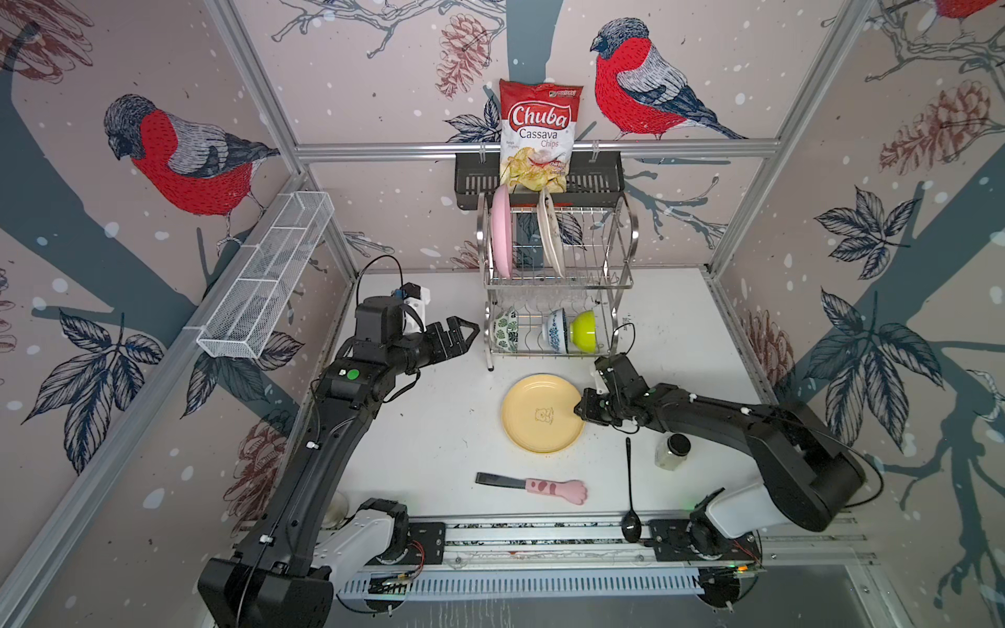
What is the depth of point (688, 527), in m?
0.749
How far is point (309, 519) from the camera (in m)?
0.410
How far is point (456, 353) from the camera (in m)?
0.641
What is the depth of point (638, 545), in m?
0.756
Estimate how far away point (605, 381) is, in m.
0.755
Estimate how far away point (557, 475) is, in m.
0.837
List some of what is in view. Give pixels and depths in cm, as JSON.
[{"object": "pink cat paw spatula", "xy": [572, 491], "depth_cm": 79.4}, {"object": "black spoon", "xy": [632, 529], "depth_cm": 75.9}, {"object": "small black lid jar", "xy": [663, 458], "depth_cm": 79.6}]
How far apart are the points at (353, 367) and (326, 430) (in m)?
0.087
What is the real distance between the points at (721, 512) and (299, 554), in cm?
60.7
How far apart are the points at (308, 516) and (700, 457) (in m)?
0.776
